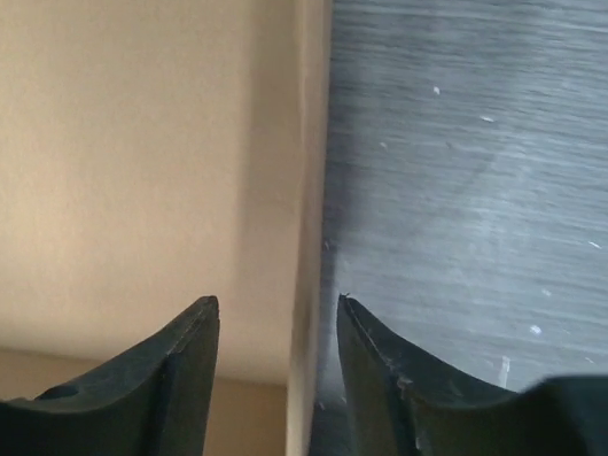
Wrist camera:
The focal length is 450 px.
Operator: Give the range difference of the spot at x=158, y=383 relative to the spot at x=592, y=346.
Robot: -4.5 in.
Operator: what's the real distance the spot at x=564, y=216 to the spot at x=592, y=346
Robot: 2.4 in.
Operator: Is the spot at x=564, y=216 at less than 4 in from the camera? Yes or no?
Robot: No.
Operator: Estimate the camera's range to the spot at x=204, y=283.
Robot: 8.2 in.
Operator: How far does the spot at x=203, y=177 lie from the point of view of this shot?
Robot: 7.5 in.
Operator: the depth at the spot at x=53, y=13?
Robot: 7.0 in.
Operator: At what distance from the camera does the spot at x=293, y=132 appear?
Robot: 7.1 in.
